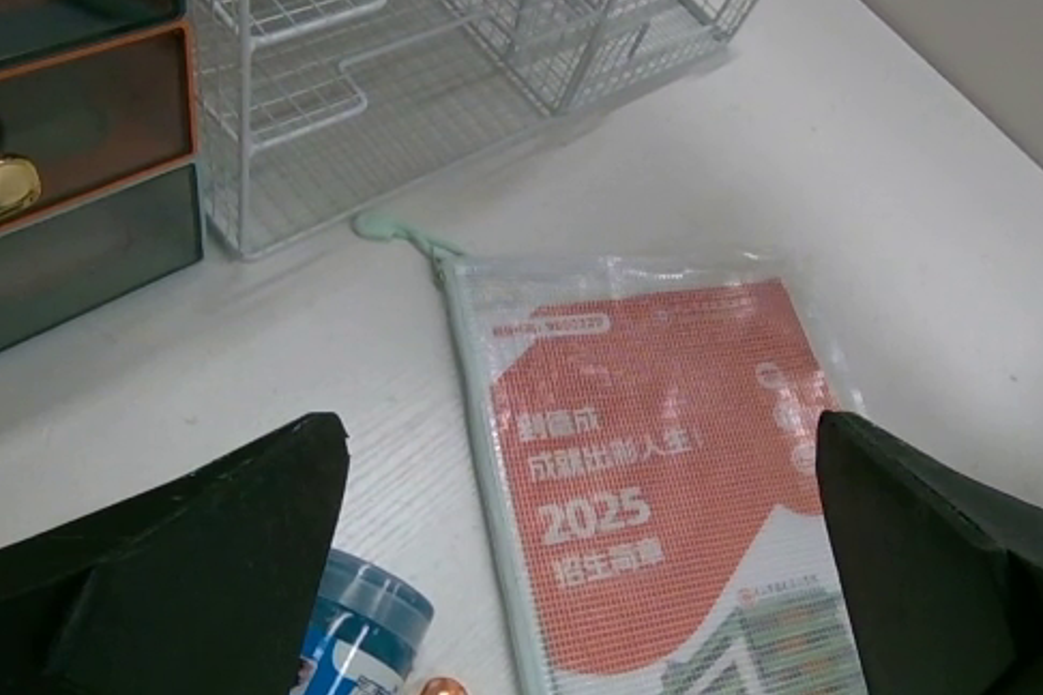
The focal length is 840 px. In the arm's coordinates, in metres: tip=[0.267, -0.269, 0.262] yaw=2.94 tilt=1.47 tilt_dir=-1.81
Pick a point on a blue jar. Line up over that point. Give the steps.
Blue jar: at (370, 620)
Going straight down, the gripper lands at: (411, 664)
Error right in the picture ≈ -0.019 m
Error up in the picture ≈ 0.011 m
Picture right, in the arm's axes = (cos(yaw), sin(yaw)) = (cos(2.94), sin(2.94)) = (-0.980, 0.200)
Picture up, in the arm's axes = (-sin(yaw), cos(yaw)) = (-0.200, -0.980)
Move = error right × picture right + error up × picture up = -0.019 × (-0.980, 0.200) + 0.011 × (-0.200, -0.980) = (0.016, -0.015) m
Goal = tip + move = (0.267, -0.269) + (0.016, -0.015) = (0.283, -0.284) m
Distance to move = √(0.016² + (-0.015)²) = 0.022 m
Lined up already (within 0.02 m)? 0.022 ≥ 0.02, so no
